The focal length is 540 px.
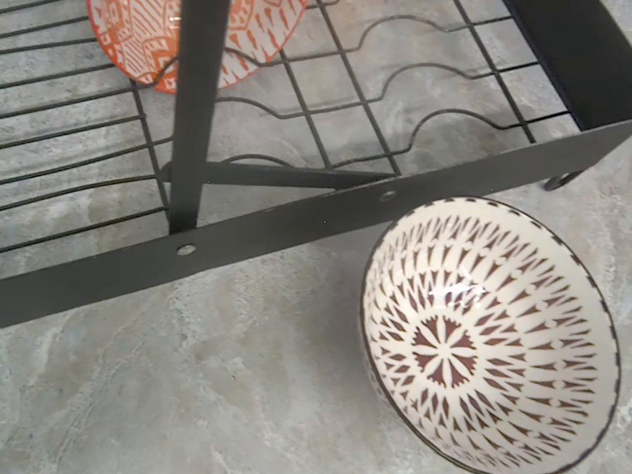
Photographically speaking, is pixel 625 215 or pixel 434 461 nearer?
pixel 434 461

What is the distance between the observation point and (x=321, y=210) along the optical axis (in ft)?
0.81

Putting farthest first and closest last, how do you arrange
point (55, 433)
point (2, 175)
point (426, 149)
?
point (426, 149), point (2, 175), point (55, 433)

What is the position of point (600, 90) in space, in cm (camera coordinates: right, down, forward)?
(15.8, -7.9, 32.6)

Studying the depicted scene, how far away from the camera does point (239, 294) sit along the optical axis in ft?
0.93

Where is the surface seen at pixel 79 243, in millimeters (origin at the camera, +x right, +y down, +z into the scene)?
(-125, 3, 269)

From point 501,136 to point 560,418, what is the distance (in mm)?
171

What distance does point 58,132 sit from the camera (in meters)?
0.28

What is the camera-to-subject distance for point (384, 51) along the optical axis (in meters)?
0.36

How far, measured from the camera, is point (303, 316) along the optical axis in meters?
0.29

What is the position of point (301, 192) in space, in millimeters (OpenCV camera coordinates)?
(-10, -24, 307)

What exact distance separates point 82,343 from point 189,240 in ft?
0.28

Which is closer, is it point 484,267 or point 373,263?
point 373,263

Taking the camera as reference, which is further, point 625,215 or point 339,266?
point 625,215

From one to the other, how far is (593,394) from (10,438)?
0.26m

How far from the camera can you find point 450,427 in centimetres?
26.1

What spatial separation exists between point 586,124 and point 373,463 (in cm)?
22.1

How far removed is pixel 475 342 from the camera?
0.950ft

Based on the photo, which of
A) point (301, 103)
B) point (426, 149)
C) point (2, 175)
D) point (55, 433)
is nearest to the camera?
point (55, 433)

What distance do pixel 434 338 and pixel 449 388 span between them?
2.3 cm

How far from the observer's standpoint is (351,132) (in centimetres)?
33.4

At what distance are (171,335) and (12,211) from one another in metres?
0.10

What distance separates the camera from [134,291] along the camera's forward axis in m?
0.24
